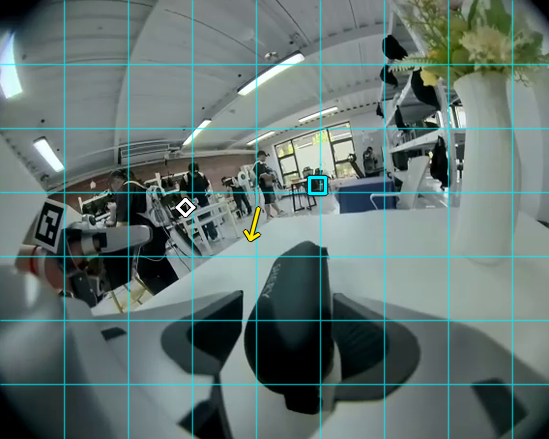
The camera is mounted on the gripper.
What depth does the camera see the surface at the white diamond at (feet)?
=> 12.6 ft
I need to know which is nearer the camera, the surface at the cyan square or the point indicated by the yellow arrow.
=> The point indicated by the yellow arrow
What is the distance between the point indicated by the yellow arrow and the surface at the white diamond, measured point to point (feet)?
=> 13.8 ft
